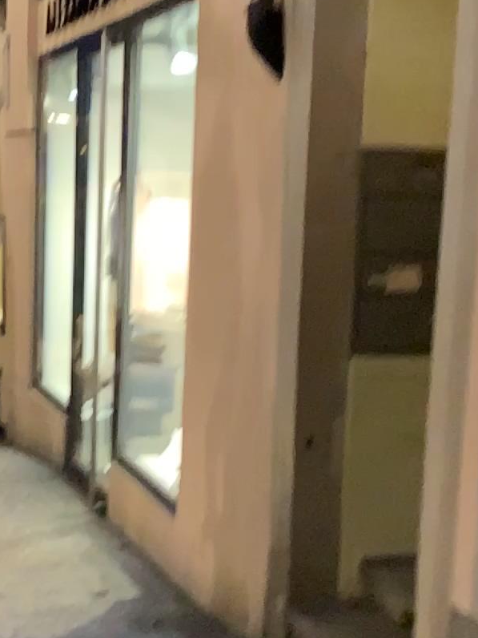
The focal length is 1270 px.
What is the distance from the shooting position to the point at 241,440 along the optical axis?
4544 mm

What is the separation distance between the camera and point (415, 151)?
4064 mm

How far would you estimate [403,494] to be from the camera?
421cm

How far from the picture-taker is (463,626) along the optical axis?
312cm

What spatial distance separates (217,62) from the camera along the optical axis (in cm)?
472

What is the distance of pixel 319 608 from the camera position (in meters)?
4.31

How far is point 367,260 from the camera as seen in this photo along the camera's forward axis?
165 inches

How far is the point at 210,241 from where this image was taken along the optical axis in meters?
4.82
